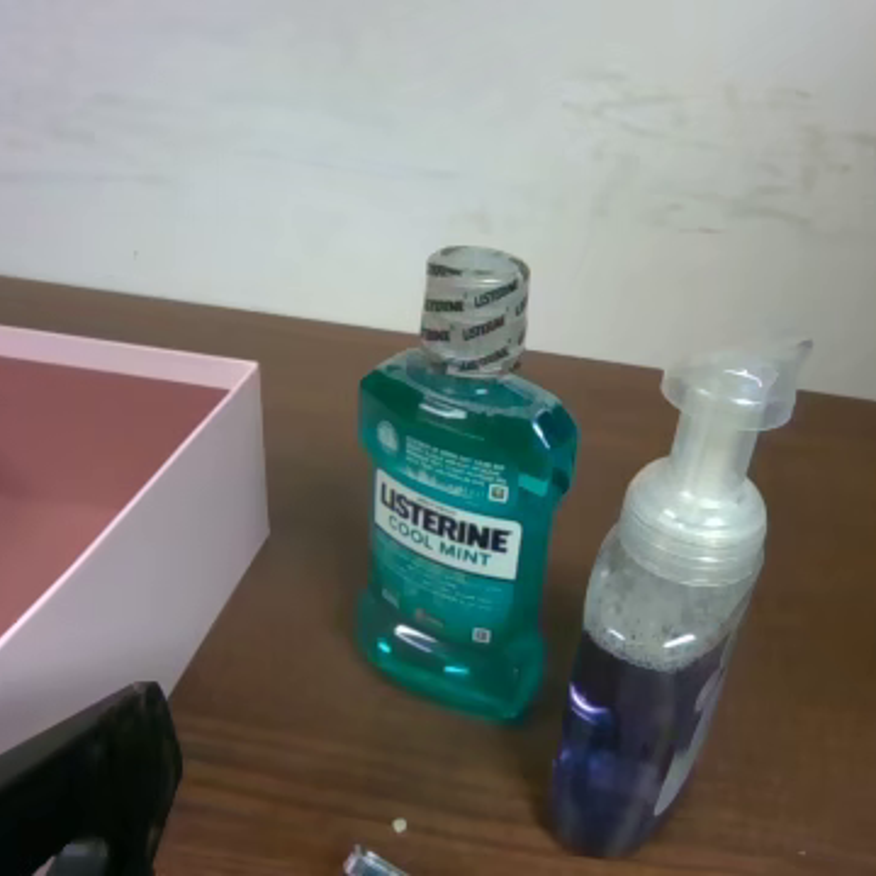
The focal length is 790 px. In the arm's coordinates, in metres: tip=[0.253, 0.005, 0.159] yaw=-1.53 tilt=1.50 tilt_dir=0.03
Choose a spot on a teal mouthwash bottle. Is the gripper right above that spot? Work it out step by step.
Teal mouthwash bottle: at (468, 434)
Where the gripper would land: below the image
Offset right in the image ≈ -0.022 m
Offset up in the image ≈ 0.148 m
Image right, in the arm's axes = (cos(yaw), sin(yaw)) = (cos(-1.53), sin(-1.53)) = (0.041, -0.999)
Image up, in the arm's axes = (-sin(yaw), cos(yaw)) = (0.999, 0.041)
Move = offset right × image right + offset up × image up = -0.022 × (0.041, -0.999) + 0.148 × (0.999, 0.041) = (0.147, 0.028) m
Target = tip + move = (0.253, 0.005) + (0.147, 0.028) = (0.400, 0.033) m
Distance to move = √(0.147² + 0.028²) = 0.150 m
Lined up (within 0.02 m)? 0.150 ≥ 0.02, so no
